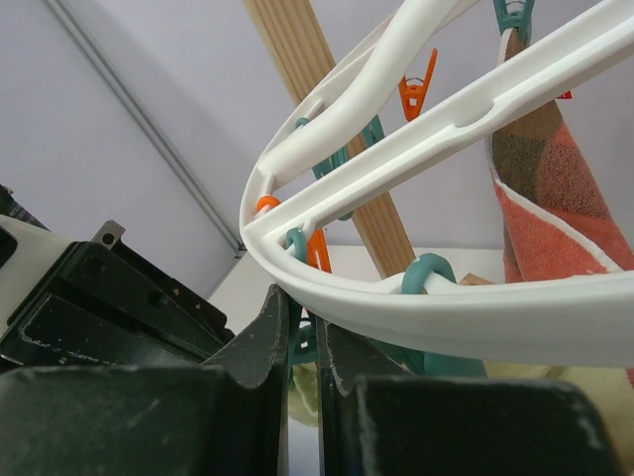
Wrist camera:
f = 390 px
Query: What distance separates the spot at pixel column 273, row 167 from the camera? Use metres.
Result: 0.205 m.
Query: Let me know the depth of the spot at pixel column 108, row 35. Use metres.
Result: 0.775 m.
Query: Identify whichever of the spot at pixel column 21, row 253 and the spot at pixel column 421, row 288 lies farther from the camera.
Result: The spot at pixel column 21, row 253.
